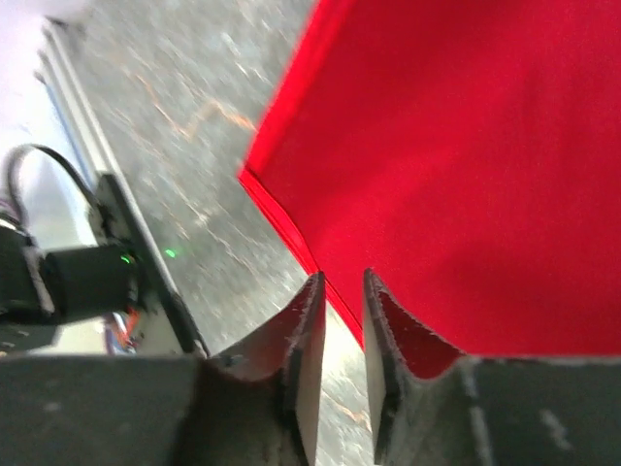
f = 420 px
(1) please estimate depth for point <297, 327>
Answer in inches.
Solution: 4 inches or so.
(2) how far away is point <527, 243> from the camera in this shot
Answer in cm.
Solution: Looks like 15 centimeters.
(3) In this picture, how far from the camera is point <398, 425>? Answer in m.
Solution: Point <398, 425> sits about 0.05 meters away.
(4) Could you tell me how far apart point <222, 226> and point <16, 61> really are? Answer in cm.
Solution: The distance is about 39 centimeters.
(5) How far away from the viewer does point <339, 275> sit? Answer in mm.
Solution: The depth is 222 millimeters.
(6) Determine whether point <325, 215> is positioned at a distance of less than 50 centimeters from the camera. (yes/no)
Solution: Yes
